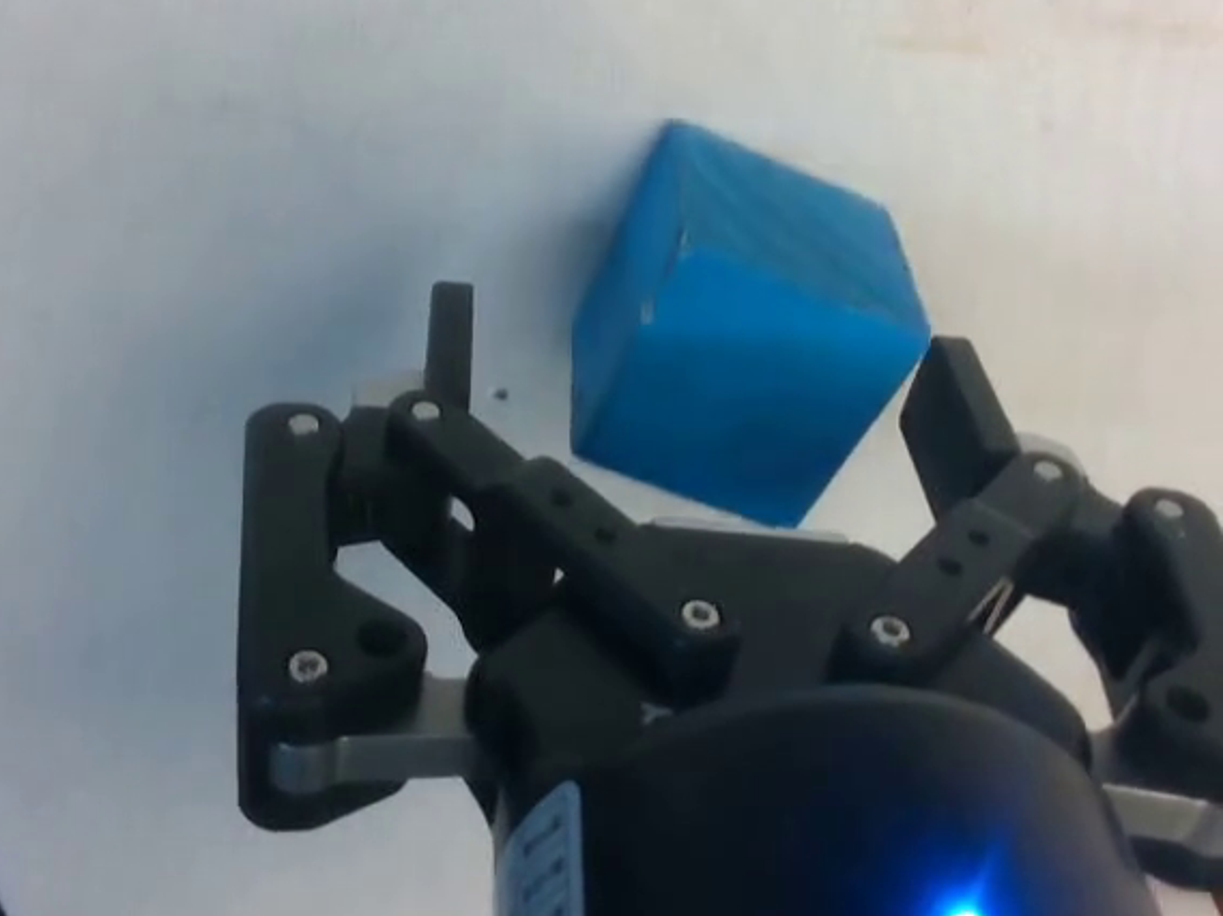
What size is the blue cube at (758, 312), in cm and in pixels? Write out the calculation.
Real size ≈ 6.8 cm
Opposite edges: (681, 494), (816, 179)
Size in the image = √((816 − 681)² + (494 − 179)²) = 343 px
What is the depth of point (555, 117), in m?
0.26
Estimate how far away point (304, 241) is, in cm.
27.6
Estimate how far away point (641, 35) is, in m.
0.25
